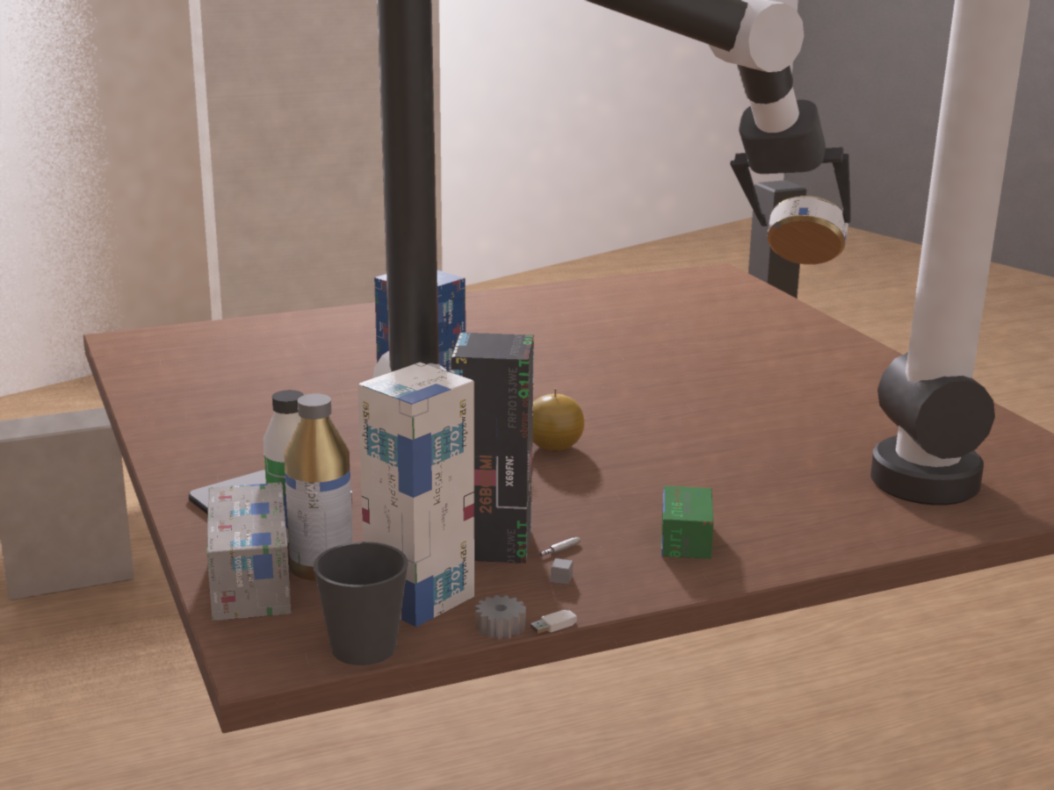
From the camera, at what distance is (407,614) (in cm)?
123.9

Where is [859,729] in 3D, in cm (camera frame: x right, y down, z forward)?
(52.8, 53.2, 224.8)

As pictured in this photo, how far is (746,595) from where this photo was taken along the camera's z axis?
4.266 ft

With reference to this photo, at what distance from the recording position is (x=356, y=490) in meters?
1.494

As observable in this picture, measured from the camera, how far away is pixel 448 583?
125.4cm

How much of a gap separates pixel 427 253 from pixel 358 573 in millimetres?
312

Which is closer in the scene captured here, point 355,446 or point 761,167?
point 761,167

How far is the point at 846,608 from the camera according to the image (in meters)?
2.602

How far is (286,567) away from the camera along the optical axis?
123.7cm

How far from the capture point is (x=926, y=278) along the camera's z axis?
4.693ft

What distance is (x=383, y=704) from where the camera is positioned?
2.297 m

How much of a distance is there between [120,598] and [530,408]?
59.89 inches

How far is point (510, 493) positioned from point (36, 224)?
98.00 inches

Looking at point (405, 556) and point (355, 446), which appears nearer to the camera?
point (405, 556)

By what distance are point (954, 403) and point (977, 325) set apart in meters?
0.082

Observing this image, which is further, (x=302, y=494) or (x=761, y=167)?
(x=761, y=167)

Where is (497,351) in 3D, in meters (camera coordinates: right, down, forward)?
(-0.027, -0.040, 1.291)
